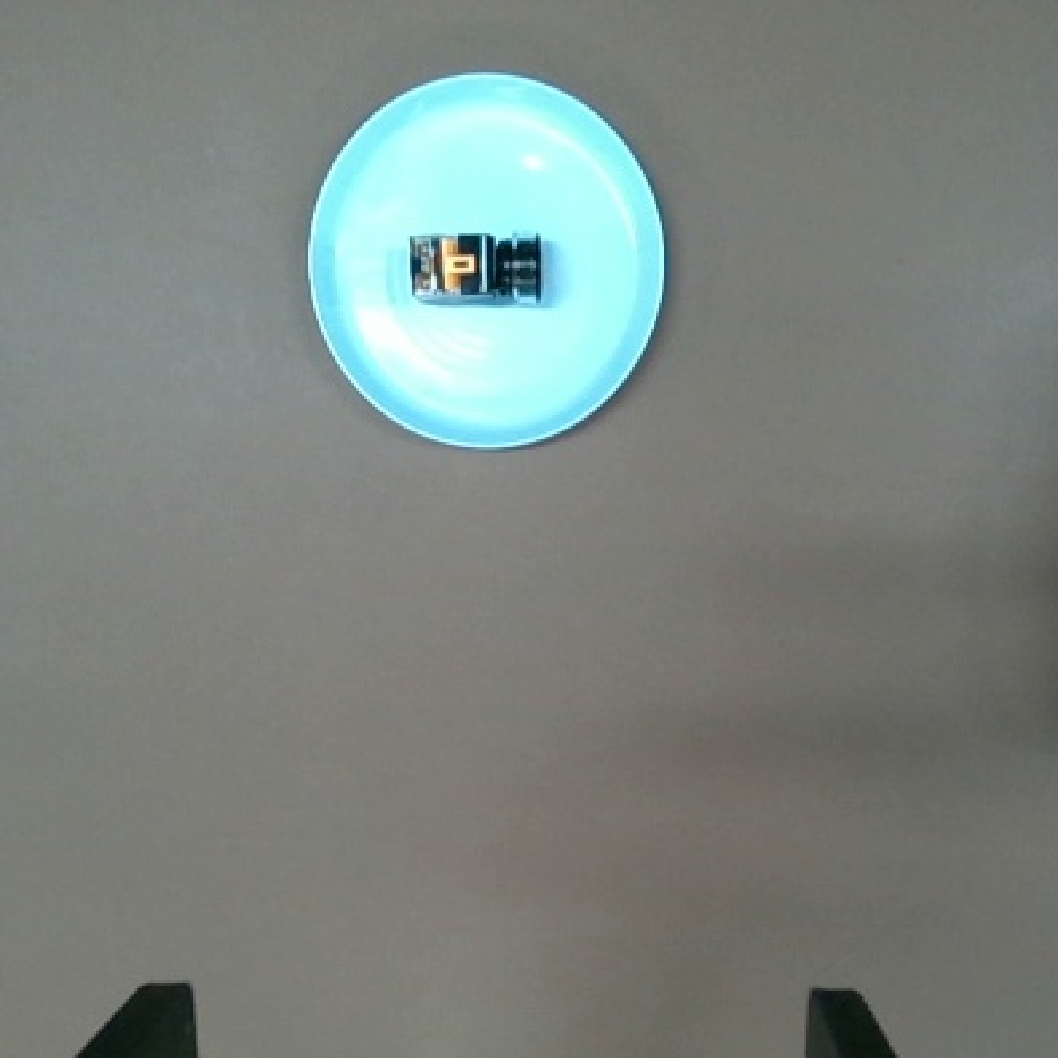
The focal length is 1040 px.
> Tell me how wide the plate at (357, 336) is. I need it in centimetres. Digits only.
18.7
